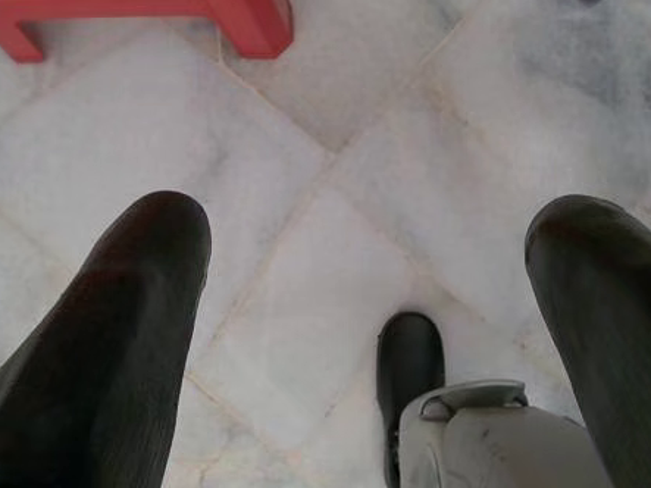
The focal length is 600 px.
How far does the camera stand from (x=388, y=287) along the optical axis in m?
0.649

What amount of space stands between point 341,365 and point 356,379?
2.2 cm

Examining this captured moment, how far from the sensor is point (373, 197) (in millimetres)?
653

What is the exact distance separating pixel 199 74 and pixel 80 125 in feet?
0.491

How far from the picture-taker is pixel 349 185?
0.655 meters

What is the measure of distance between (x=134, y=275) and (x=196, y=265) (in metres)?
0.023

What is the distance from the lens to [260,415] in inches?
25.80

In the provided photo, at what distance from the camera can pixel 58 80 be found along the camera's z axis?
68.0 centimetres

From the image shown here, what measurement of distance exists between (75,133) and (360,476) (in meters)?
0.495

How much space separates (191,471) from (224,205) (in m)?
0.291

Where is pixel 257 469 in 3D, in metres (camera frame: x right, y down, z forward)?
(-0.072, 0.241, 0.655)

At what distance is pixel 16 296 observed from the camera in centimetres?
67.7

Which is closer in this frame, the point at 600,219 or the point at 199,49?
the point at 600,219

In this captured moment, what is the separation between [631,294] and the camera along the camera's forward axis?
75 millimetres

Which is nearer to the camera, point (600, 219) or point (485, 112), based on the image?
point (600, 219)

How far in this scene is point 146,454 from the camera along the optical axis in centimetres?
7.1

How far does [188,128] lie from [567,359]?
625 mm

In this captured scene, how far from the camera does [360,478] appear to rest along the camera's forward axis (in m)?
0.646

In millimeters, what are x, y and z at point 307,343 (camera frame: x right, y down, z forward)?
(-19, 106, 654)

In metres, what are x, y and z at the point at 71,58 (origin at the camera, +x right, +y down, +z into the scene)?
(-0.295, -0.216, 0.679)

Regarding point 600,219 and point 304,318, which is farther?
point 304,318
